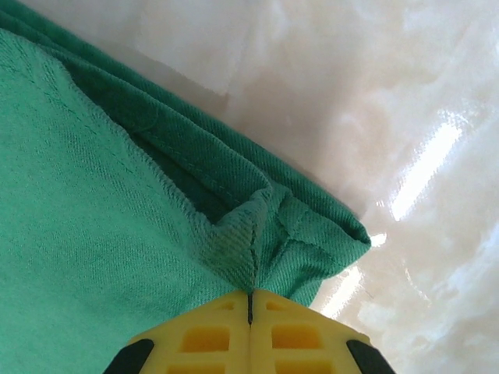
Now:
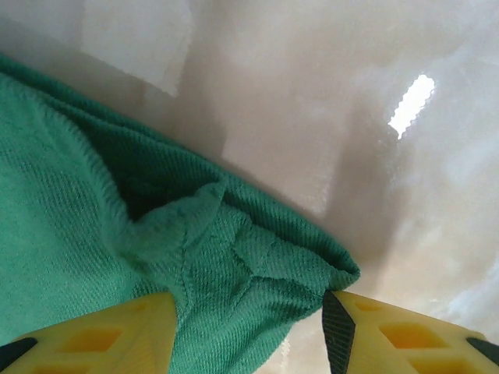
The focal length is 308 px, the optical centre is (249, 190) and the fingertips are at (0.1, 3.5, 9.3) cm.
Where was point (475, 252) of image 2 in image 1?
[465, 232]
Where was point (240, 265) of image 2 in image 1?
[281, 229]
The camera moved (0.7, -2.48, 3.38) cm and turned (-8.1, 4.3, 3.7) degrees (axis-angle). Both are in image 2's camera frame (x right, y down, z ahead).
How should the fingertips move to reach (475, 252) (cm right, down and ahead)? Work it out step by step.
In image 1: (465, 232)
Lens distortion: small
Corrected for the turn = (465, 232) rotated by (8.1, -4.3, -3.7) degrees = (432, 175)
Shift in y = 175 - 252 = -77 px
Pixels from centre = 175 - 190 = -15 px
Depth = (focal length · move down - pixels from centre · move ahead) / shift = (308 · (-2.48) - (-15) · 3.38) / (-77) = (-763.84 - (-50.7)) / (-77) = -713.14 / (-77) = 9.3 cm
Right of the camera = (x - centre x) · depth / focal length = (475 - 249) · 9.3 / 308 = 6.8 cm
Down from the camera = (y - centre y) · depth / focal length = (252 - 190) · 9.3 / 308 = 1.9 cm
Offset = (right, down, depth) - fingertips = (6.8, 1.9, 9.3) - (0.1, 3.5, 9.3) = (6.7, -1.6, 0.0) cm
Between the fingers? no
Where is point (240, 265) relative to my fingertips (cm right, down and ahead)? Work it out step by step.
In image 1: (281, 229)
Lens distortion: small
Corrected for the turn = (281, 229) rotated by (8.1, -4.3, -3.7) degrees = (259, 184)
Shift in y = 184 - 265 = -81 px
Pixels from centre = 184 - 190 = -6 px
Depth = (focal length · move down - pixels from centre · move ahead) / shift = (308 · (-2.48) - (-6) · 3.38) / (-81) = (-763.84 - (-20.28)) / (-81) = -743.56 / (-81) = 9.2 cm
Right of the camera = (x - centre x) · depth / focal length = (240 - 249) · 9.2 / 308 = -0.3 cm
Down from the camera = (y - centre y) · depth / focal length = (265 - 190) · 9.2 / 308 = 2.2 cm
Offset = (right, down, depth) - fingertips = (-0.3, 2.2, 9.2) - (0.1, 3.5, 9.3) = (-0.4, -1.3, -0.1) cm
Between the fingers? maybe
